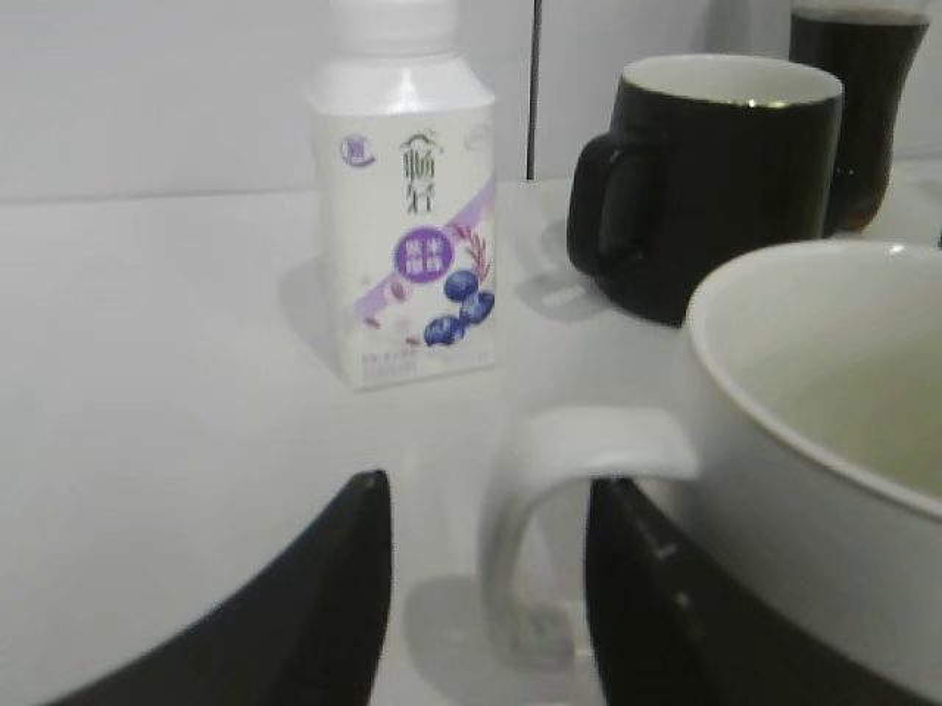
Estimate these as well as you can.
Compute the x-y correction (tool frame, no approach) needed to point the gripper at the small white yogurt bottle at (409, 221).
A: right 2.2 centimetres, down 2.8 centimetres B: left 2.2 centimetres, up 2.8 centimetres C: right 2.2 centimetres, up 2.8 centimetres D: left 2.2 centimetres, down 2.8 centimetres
B
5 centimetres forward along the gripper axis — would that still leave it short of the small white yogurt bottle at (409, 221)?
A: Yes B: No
A
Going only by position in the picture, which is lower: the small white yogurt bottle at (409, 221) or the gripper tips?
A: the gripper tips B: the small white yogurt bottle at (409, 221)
A
